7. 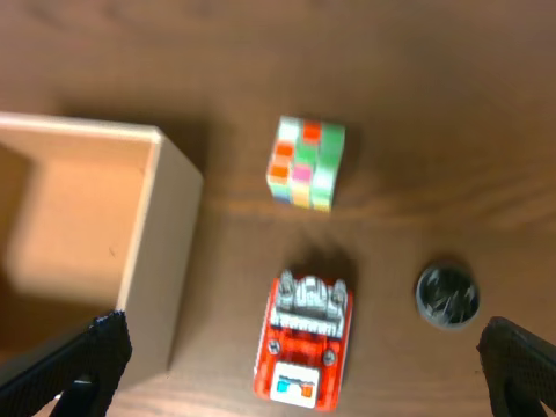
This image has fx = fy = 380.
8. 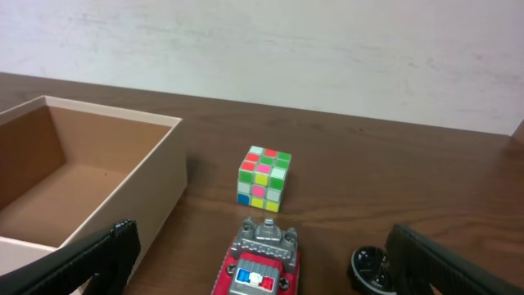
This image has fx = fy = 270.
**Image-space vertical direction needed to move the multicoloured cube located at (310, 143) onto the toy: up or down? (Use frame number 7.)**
Down

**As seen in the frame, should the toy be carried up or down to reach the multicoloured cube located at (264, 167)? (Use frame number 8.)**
Up

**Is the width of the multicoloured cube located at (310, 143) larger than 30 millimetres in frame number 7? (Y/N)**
Y

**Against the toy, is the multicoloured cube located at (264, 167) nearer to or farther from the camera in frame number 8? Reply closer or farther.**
Farther

